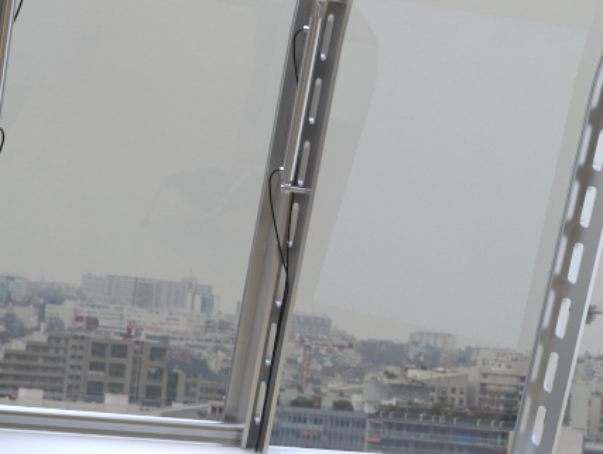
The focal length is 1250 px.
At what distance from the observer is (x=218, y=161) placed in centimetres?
592

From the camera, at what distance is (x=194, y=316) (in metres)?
6.04

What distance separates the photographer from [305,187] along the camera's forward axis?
19.1ft

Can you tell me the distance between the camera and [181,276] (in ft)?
19.6

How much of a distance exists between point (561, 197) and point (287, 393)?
1.73 meters

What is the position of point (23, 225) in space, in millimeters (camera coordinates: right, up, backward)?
(-1258, 5, -5743)

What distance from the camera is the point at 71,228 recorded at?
19.0 feet

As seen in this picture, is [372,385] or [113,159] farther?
[372,385]

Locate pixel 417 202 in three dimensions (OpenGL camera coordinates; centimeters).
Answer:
(58, 12, -623)

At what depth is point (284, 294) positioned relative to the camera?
5.87m

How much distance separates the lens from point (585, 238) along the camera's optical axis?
6.33 metres

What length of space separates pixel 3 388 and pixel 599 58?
3329 mm

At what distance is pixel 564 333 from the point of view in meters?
6.60

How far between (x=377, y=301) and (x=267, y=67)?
1.31m

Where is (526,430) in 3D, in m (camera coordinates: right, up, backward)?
(1.20, -1.09, -6.63)

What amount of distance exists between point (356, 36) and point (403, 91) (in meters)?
0.36

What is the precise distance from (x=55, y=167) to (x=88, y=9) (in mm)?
722

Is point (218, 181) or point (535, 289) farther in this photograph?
point (535, 289)

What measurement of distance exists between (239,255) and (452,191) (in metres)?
1.12

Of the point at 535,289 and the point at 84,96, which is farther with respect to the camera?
the point at 535,289

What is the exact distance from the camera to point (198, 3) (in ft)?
18.8
